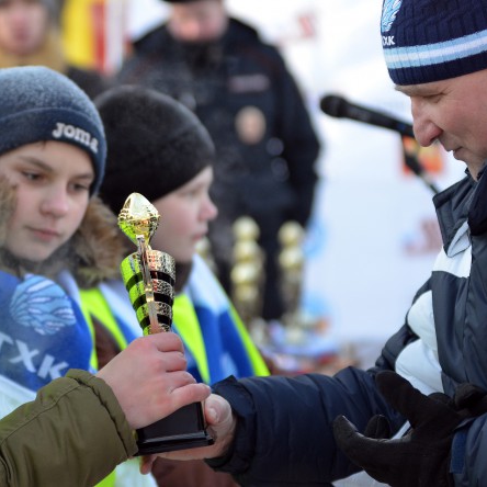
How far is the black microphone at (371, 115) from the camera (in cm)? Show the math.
Edge pixels: (319, 101), (412, 128)
Actual size across the line of sight ≈ 26.5 cm
Size in the image = √((412 - 319)² + (128 - 101)²) = 97 px
Focal length ≈ 1130 px
Depth = focal length × actual size / size in the image = 1130 × 26.5 / 97 = 308.7 cm
